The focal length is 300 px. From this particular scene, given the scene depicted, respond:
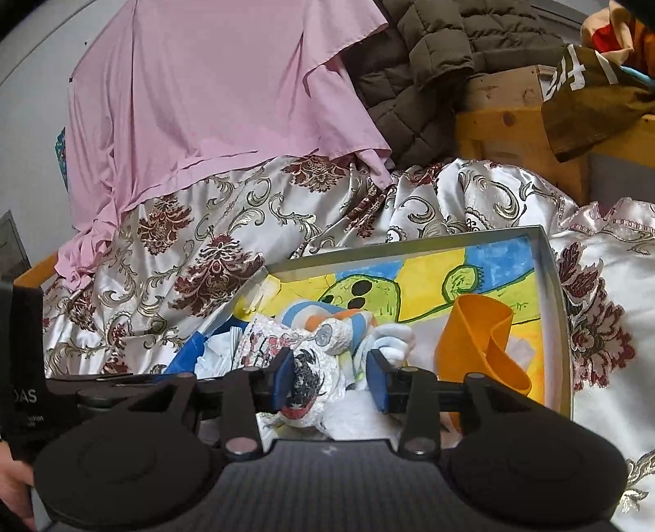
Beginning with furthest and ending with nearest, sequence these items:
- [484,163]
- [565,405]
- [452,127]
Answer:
[452,127] → [484,163] → [565,405]

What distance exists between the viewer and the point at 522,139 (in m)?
0.35

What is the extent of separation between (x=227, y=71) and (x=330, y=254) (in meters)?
0.84

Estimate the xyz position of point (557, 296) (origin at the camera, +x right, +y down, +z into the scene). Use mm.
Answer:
(157, 8, 169)

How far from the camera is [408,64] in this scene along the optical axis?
1.730ft

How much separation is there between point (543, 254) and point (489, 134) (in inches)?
13.37

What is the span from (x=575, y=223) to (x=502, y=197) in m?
0.10

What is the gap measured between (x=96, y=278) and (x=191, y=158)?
422 millimetres

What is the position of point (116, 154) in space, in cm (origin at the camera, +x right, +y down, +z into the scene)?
(-75.9, -45.8, 79.9)

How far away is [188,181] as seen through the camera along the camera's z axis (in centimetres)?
65.2

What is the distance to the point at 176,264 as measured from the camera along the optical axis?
52.4 centimetres

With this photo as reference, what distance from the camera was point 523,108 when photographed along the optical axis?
32.9 centimetres

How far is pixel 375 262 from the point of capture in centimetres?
33.8

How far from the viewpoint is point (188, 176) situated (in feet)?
2.17

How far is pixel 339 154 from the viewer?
62.8 centimetres

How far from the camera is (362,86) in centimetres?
61.1

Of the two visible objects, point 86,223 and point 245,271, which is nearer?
point 245,271

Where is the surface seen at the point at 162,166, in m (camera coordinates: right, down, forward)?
(-0.565, -0.394, 0.848)

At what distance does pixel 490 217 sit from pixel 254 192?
41.2 centimetres

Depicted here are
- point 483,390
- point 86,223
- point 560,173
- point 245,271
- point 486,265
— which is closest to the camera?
point 483,390

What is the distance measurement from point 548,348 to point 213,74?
1083 mm

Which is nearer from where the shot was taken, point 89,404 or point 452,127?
point 89,404

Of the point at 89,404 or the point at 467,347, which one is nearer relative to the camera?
the point at 89,404
